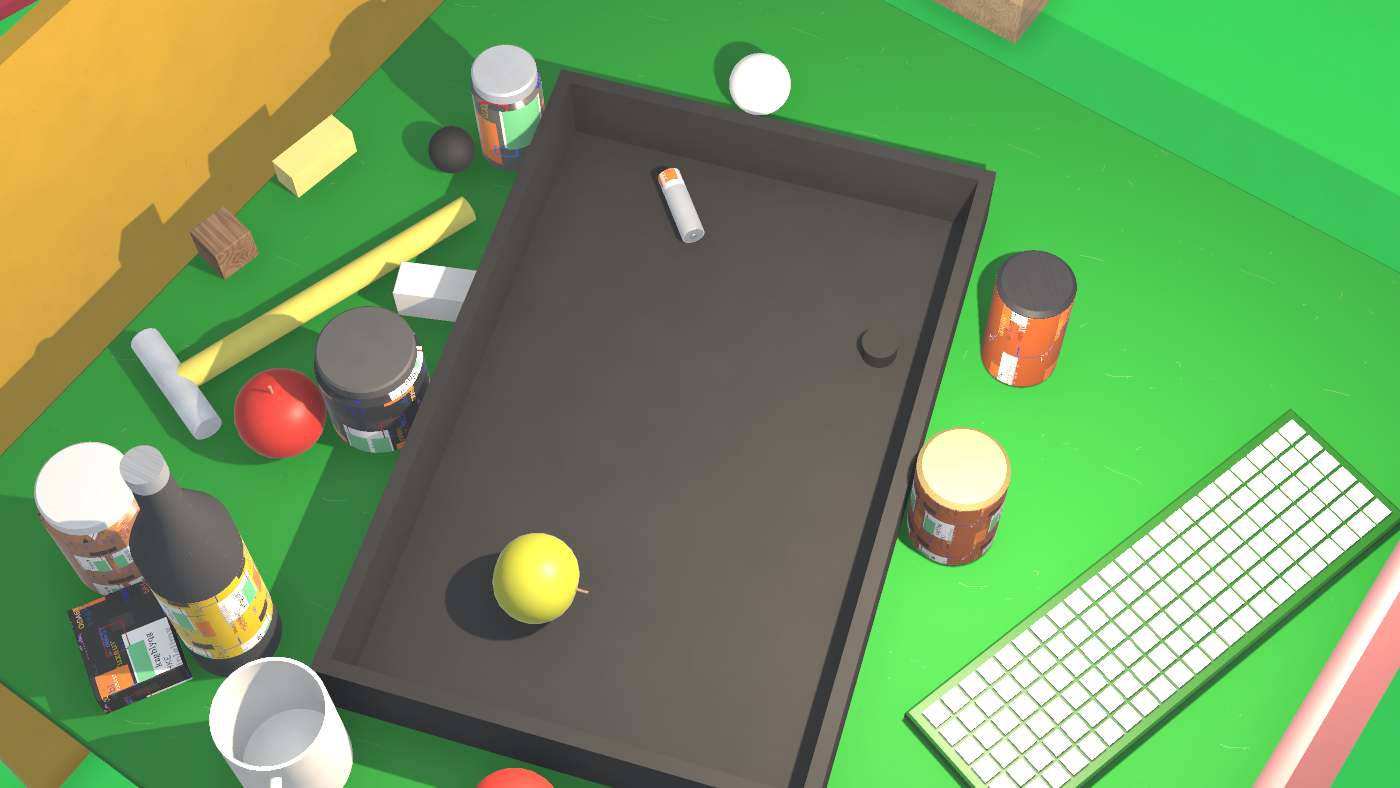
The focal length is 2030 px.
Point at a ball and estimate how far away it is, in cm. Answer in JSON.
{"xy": [759, 84], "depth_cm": 185.1}
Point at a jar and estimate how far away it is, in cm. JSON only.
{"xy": [90, 514], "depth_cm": 156.0}
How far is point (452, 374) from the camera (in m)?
1.69
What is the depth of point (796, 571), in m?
1.67
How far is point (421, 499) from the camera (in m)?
1.69
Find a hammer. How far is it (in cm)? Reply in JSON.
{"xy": [283, 319], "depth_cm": 176.8}
